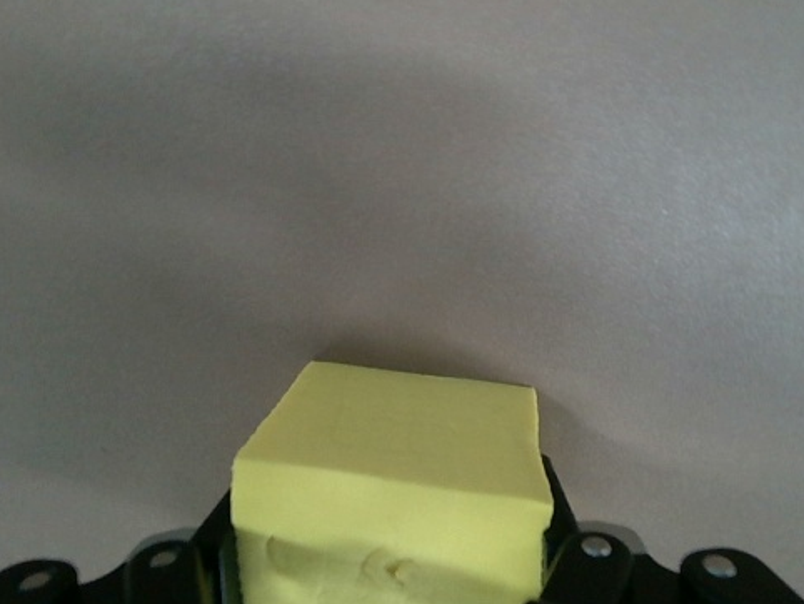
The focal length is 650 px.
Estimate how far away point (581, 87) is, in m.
0.162
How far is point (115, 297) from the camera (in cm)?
17.8
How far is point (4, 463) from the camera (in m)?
0.187
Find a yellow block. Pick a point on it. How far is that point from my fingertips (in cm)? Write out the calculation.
Where the fingertips would meet: pixel (398, 484), depth ≈ 16.4 cm
Yellow block: pixel (394, 498), depth ≈ 11.8 cm
Ahead = object depth - fingertip depth = 11.8 - 16.4 = -4.6 cm
Right of the fingertips ≈ 0.2 cm
Down from the fingertips ≈ -1.4 cm
Distance = sqrt(ahead^2 + right^2 + down^2) = sqrt((-4.6)^2 + 0.2^2 + (-1.4)^2) = 4.8 cm
